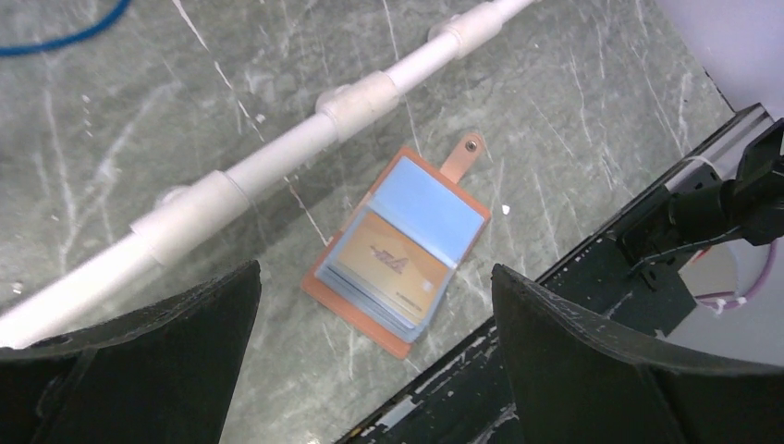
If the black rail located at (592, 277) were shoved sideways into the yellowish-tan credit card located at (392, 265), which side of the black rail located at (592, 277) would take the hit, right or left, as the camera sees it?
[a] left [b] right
[a] left
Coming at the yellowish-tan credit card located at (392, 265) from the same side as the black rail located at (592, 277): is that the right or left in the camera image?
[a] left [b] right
[b] right
